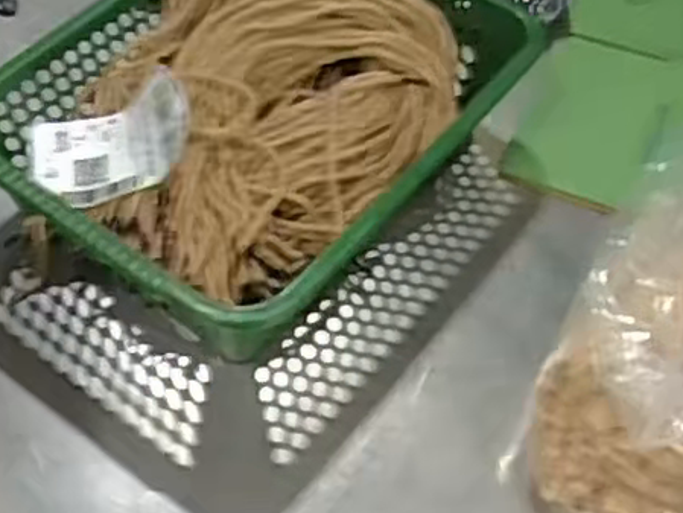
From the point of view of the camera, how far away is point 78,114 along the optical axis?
735mm

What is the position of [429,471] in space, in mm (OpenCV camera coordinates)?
(53, 131, 637)

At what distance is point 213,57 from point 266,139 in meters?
0.074

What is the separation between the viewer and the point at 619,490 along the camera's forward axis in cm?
58.7

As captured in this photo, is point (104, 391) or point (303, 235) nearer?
point (104, 391)

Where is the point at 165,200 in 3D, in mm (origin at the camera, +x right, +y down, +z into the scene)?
(-118, -38, 668)

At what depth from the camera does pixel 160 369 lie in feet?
2.145

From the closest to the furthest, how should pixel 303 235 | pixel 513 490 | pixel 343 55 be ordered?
pixel 513 490 < pixel 303 235 < pixel 343 55

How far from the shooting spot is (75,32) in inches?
28.10

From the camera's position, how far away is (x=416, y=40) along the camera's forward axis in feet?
2.536

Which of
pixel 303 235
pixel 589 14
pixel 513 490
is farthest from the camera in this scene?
pixel 589 14

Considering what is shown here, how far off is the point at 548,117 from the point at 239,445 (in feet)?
1.204

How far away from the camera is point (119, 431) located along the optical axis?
62.5cm

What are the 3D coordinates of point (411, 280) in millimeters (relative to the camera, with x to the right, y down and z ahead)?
(48, 17, 716)

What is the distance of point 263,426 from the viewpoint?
2.082ft

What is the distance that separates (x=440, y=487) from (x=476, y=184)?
0.247 metres

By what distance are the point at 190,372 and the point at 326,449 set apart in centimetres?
10.1

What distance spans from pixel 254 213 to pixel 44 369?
0.574ft

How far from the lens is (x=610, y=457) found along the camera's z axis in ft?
1.884

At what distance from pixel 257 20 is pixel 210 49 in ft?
0.159

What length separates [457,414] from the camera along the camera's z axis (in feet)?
2.171

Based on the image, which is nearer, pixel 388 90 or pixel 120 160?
pixel 120 160
